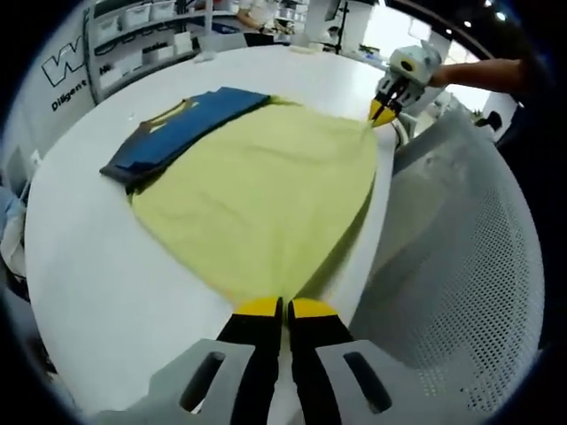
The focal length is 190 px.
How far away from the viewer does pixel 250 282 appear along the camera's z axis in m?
0.146

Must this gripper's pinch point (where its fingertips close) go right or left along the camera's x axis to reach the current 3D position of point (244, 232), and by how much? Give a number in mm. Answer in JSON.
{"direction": "left", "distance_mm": 38}

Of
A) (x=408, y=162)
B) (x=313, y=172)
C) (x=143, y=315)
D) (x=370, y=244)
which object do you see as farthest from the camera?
(x=408, y=162)

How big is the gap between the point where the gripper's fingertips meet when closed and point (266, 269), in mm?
32

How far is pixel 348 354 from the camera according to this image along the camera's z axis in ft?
0.171

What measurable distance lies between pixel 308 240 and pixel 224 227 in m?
0.083

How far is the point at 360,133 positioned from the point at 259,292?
31.1cm

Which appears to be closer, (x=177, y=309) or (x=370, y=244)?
(x=177, y=309)

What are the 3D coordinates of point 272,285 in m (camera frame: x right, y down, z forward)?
(-0.012, 0.059, 0.144)

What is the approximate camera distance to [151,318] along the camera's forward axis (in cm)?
11.9

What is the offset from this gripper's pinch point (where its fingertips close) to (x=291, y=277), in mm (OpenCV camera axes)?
(6, 4, 24)

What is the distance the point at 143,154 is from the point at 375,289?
1.197 feet

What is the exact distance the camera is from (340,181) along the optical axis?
0.234 meters

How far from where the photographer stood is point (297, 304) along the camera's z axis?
3.88 inches

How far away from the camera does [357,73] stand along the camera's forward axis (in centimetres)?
79.3

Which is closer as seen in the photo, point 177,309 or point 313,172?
point 177,309

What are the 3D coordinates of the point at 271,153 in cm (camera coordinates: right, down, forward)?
(-2.2, -8.0, 25.0)

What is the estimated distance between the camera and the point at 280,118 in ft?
1.039

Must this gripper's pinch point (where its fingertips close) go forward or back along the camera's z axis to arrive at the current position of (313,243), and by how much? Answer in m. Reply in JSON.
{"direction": "forward", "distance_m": 0.048}

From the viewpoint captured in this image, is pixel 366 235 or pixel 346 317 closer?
pixel 346 317

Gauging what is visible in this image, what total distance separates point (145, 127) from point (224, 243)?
32.8 cm

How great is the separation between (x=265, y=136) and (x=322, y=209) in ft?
0.507

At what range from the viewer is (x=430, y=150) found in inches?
9.91

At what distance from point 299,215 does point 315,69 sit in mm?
793

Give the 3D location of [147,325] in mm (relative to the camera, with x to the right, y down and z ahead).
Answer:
(-129, 105, 114)

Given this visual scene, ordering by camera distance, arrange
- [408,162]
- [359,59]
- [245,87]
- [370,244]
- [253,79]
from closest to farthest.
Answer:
[370,244]
[408,162]
[245,87]
[253,79]
[359,59]

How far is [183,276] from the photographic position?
0.149 meters
